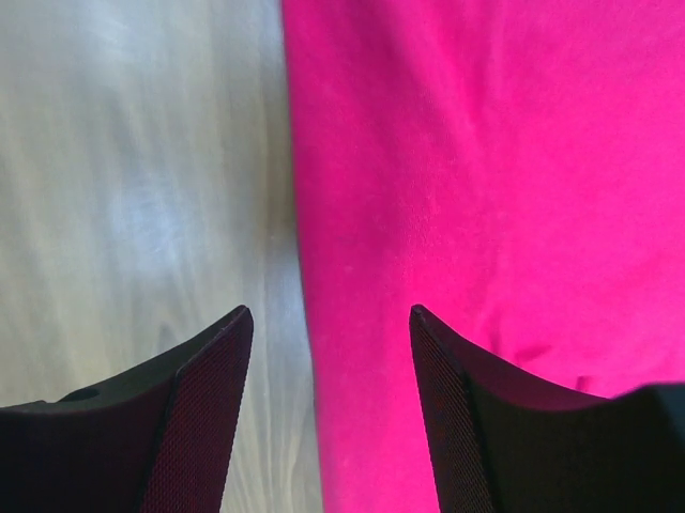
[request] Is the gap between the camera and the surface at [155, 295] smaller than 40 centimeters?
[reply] yep
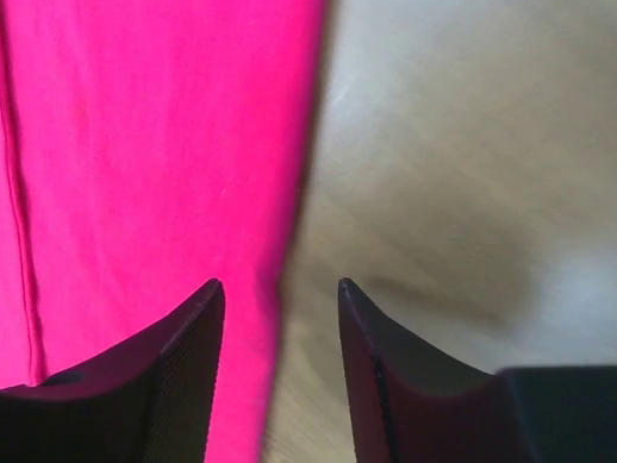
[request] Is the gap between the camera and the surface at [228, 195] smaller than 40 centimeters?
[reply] yep
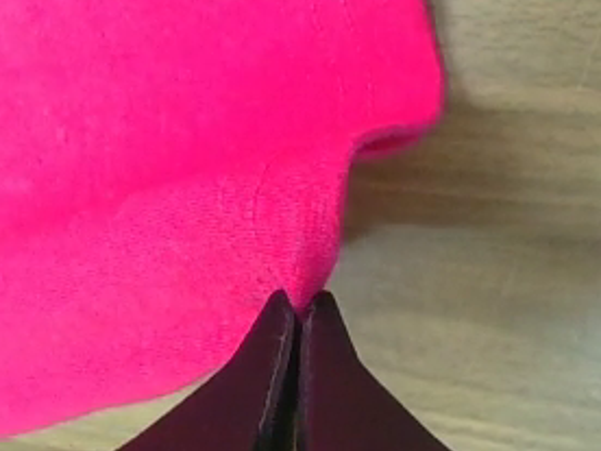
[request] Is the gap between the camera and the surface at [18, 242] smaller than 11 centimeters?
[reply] nope
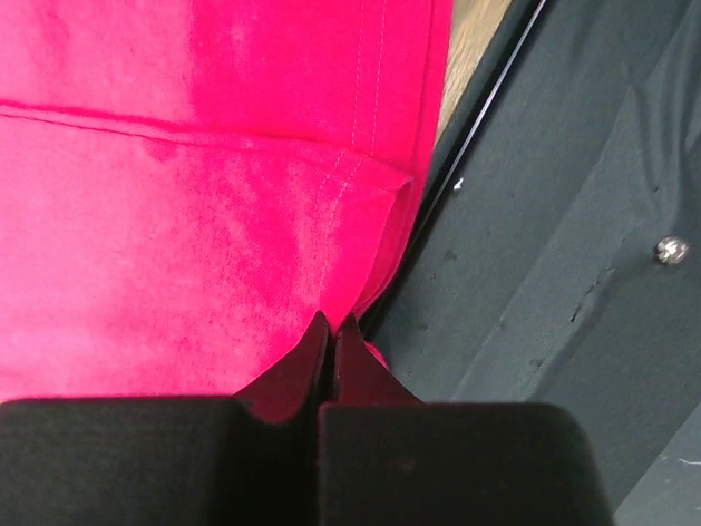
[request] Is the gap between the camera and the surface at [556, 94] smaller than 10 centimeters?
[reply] nope
